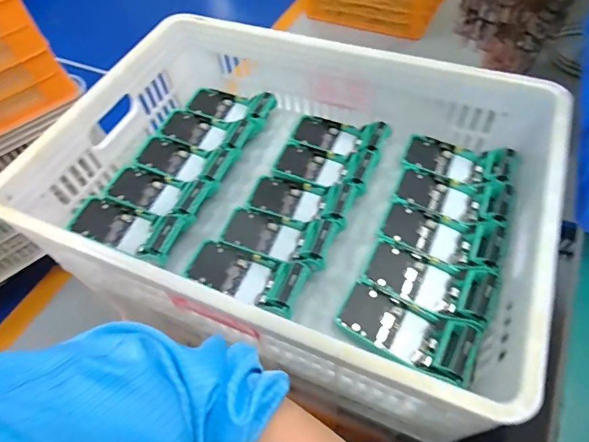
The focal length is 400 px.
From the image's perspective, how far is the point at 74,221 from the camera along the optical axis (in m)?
0.640

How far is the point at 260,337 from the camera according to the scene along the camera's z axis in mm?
466

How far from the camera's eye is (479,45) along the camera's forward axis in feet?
4.659

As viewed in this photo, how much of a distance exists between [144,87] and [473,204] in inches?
23.08

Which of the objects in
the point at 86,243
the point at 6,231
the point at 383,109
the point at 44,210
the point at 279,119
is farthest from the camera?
the point at 6,231

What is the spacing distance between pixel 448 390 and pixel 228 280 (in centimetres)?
34.4

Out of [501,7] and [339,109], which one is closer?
[339,109]

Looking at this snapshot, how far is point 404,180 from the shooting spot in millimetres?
647

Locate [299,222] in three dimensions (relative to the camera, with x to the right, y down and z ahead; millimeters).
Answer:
(8, 2, 634)

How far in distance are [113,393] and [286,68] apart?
0.644 meters

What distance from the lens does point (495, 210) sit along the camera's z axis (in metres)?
0.584

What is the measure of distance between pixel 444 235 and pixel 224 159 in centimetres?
37.8

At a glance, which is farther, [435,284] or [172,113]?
[172,113]

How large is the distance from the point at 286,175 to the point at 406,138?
22.0 centimetres

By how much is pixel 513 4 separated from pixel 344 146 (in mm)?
936

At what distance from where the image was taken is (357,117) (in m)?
0.736

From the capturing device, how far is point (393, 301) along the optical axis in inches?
21.24

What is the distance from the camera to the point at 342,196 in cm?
61.1

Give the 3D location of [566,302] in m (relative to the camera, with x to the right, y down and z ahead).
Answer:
(0.306, 0.091, 0.441)

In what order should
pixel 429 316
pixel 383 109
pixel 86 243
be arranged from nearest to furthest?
1. pixel 86 243
2. pixel 429 316
3. pixel 383 109

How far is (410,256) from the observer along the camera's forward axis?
1.881 feet

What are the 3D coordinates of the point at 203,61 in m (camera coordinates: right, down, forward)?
(-0.174, -0.307, 0.775)
